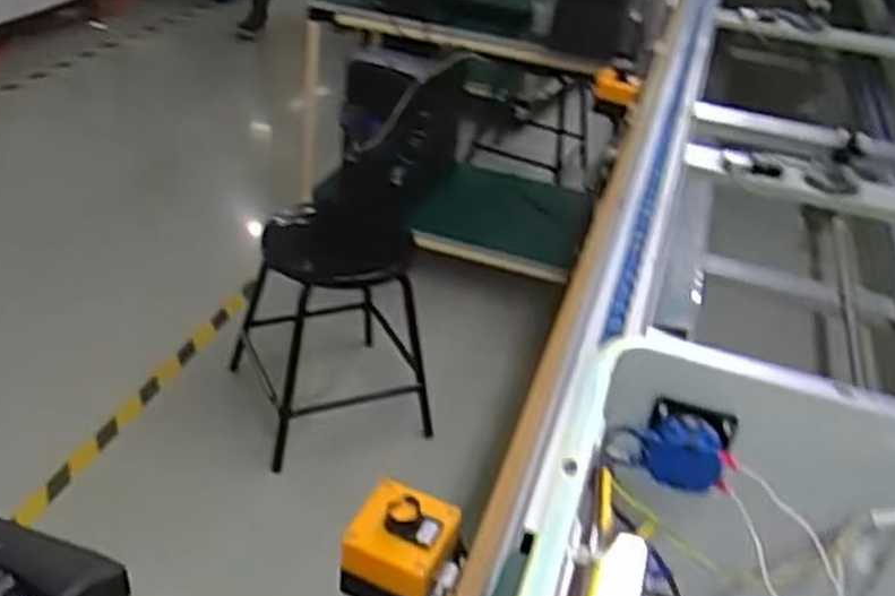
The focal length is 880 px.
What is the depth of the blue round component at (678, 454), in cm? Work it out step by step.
Edge pixels: (639, 454), (727, 454)
Physical span: about 5.3 cm
Span in pixels = 727 - 639 = 88 px
Distance = focal length * physical span / span in pixels = 880 * 5.3 / 88 = 53.0 cm
